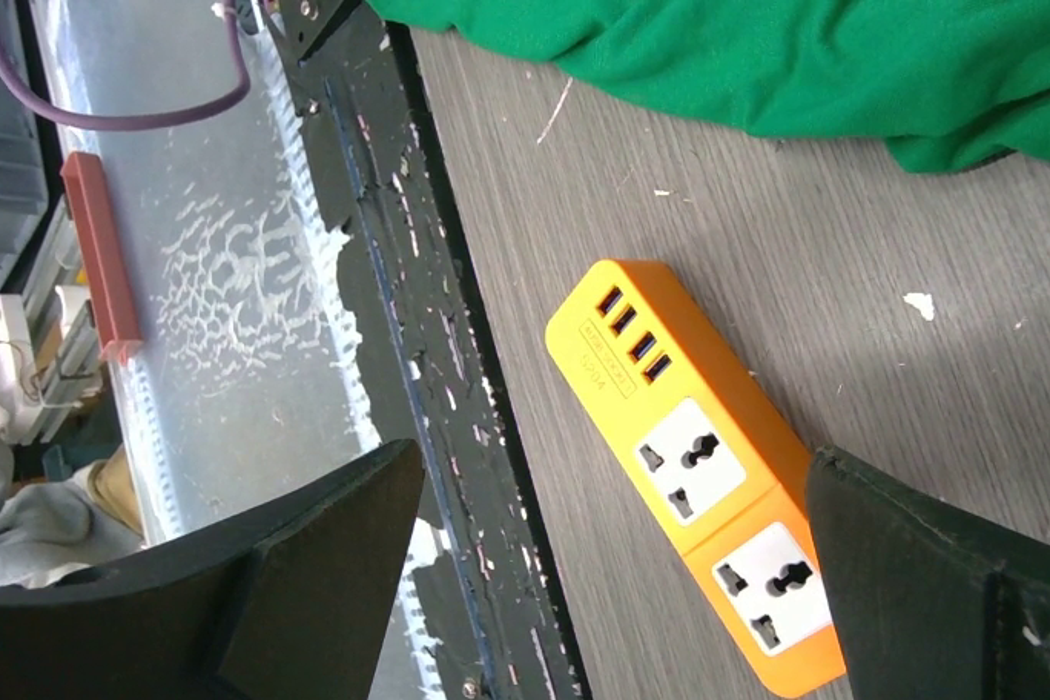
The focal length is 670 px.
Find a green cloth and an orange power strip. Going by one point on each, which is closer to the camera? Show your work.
Green cloth: at (970, 80), depth ≈ 15.5 cm
Orange power strip: at (708, 449), depth ≈ 22.4 cm
Compare the depths: 15.5 < 22.4
Closer: green cloth
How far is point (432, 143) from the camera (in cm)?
34.8
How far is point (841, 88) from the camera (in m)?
0.184
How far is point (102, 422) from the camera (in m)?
0.932
